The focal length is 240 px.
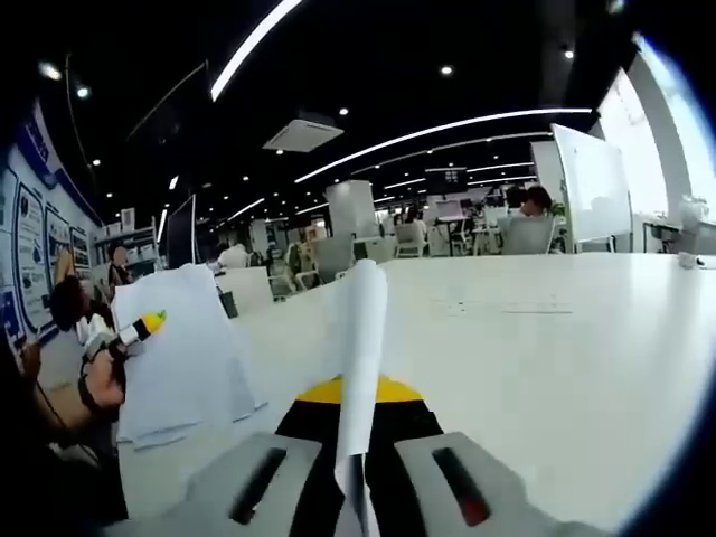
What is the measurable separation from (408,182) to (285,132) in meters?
3.110

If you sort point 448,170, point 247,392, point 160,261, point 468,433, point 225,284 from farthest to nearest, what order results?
1. point 160,261
2. point 448,170
3. point 225,284
4. point 247,392
5. point 468,433

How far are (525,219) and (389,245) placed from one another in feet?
9.125

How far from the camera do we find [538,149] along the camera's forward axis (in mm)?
3582

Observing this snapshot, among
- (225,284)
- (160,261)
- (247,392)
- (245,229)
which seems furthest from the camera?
(245,229)

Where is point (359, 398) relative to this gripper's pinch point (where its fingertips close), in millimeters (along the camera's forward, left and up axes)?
(-57, 11, 13)

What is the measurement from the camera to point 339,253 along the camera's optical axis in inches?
104.74

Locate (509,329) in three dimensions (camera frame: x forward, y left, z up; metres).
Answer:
(0.306, -0.235, -0.089)

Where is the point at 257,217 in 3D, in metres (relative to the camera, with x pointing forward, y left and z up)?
(4.677, 2.164, 1.175)

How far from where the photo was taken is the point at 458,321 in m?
0.379

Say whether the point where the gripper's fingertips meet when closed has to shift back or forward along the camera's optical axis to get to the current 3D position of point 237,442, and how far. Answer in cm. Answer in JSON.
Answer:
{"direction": "forward", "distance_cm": 3.9}

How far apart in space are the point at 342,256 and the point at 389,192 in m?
3.108

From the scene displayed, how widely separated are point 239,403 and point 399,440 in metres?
0.250

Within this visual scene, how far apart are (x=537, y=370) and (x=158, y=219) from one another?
6052 millimetres

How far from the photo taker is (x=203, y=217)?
4.396m

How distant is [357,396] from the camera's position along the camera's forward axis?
71mm

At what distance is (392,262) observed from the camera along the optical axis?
3.817 feet

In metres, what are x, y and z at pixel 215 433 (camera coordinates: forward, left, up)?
(0.174, 0.154, -0.174)

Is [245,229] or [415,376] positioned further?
[245,229]

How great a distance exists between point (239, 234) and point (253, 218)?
1.482 feet

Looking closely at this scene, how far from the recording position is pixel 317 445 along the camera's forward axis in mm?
59

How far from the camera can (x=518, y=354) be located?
0.785 ft

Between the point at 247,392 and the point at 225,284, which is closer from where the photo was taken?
the point at 247,392

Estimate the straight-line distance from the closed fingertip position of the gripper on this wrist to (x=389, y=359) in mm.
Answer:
192

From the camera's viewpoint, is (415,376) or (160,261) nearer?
(415,376)

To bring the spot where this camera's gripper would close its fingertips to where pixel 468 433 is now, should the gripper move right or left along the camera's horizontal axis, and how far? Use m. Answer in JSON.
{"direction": "right", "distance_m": 0.083}

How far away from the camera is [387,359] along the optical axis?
0.309 m
